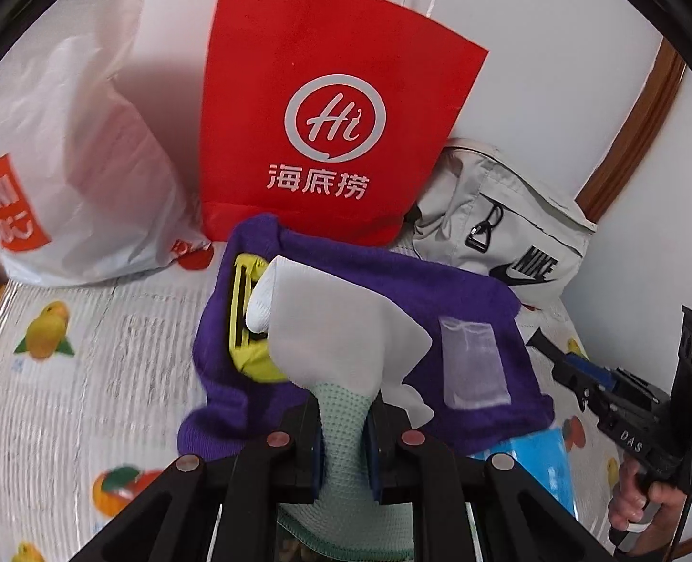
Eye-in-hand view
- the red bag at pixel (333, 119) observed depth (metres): 0.221
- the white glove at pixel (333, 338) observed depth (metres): 0.102
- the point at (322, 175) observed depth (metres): 0.264
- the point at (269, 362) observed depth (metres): 0.203
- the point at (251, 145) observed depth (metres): 0.227
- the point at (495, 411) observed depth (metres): 0.255
